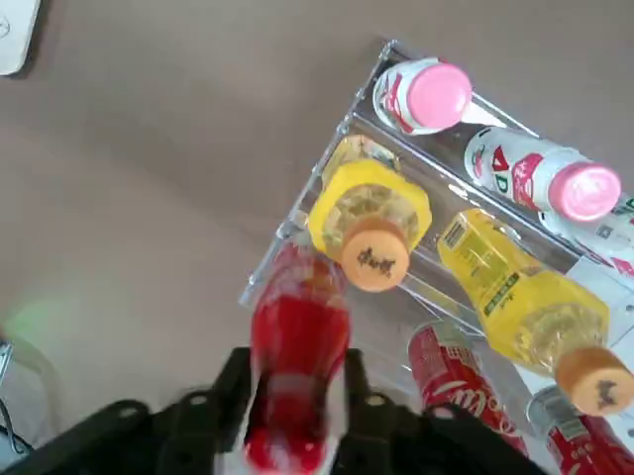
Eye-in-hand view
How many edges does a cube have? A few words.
Twelve edges
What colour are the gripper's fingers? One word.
Black
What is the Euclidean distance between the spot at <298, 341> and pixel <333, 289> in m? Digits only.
0.041
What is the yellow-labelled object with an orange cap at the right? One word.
Bottle
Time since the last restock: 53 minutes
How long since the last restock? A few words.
53 minutes
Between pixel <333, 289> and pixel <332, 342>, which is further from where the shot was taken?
pixel <333, 289>
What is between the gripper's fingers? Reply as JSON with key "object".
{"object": "red bottle"}
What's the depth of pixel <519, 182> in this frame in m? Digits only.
0.306
